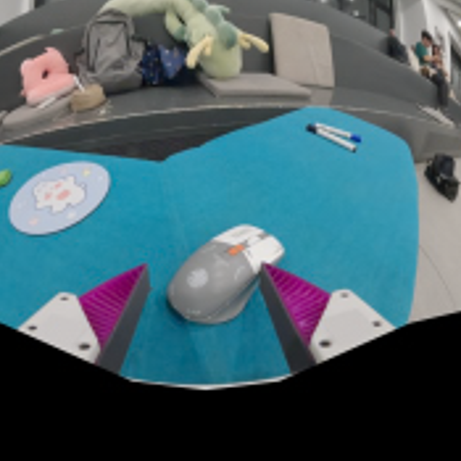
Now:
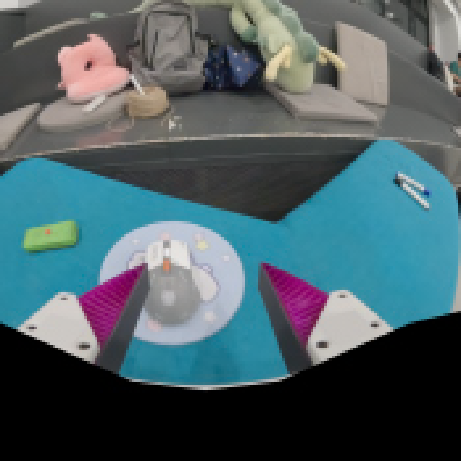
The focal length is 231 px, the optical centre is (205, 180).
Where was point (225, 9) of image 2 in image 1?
[160, 14]
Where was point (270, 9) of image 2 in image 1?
[196, 8]
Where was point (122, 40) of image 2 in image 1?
[71, 50]
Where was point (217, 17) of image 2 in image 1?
[154, 22]
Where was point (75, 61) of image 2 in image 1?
[34, 71]
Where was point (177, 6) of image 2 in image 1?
[117, 16]
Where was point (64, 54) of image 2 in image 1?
[26, 65]
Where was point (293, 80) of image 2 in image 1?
[219, 67]
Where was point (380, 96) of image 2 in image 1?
[324, 78]
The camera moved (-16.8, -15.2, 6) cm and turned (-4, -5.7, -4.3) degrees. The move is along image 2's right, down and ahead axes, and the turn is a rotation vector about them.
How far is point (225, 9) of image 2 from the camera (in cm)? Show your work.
In image 1: (160, 14)
Lens distortion: too large to triangulate
Estimated depth ≈ 85.9 cm
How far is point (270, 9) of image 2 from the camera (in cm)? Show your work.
In image 1: (196, 8)
Lens distortion: too large to triangulate
Estimated depth ≈ 75.6 cm
